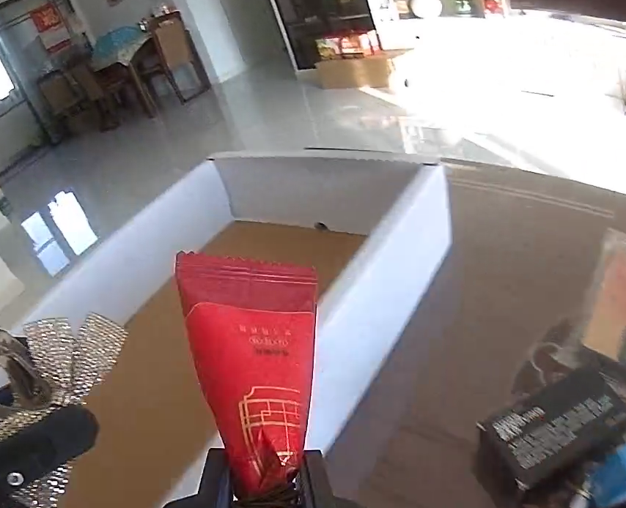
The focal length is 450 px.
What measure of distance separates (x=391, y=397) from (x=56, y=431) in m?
0.25

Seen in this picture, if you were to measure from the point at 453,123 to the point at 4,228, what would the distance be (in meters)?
3.26

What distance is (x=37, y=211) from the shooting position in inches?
117.68

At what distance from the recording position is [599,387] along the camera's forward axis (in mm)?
245

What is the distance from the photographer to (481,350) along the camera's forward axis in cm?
33.7

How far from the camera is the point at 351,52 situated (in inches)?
108.80

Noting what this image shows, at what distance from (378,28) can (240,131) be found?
1.20m

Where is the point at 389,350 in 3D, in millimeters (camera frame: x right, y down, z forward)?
(63, 77, 359)

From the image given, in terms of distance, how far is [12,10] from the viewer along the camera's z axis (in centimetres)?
388.8

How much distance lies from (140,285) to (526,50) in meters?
2.58

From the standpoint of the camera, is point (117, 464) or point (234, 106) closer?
point (117, 464)

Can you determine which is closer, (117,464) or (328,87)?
(117,464)

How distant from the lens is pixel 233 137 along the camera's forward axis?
9.128 ft

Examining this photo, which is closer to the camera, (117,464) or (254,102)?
(117,464)

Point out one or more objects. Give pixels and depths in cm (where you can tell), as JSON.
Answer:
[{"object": "red snack packet", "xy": [264, 432]}, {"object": "white box", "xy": [327, 176], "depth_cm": 45.8}]

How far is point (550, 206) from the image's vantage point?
47.9cm

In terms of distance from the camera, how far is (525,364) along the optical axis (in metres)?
0.32

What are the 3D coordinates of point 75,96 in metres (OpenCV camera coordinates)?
(-2.460, -1.844, 4.223)
